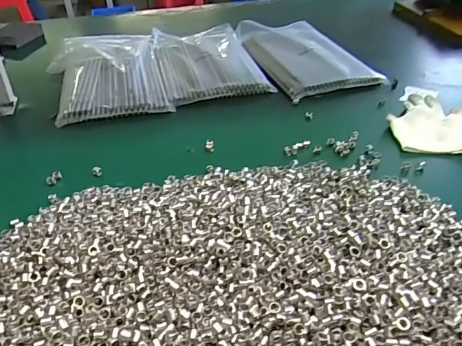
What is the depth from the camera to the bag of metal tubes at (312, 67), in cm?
85.9
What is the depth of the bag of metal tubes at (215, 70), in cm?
85.2
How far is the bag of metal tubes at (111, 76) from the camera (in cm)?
79.2
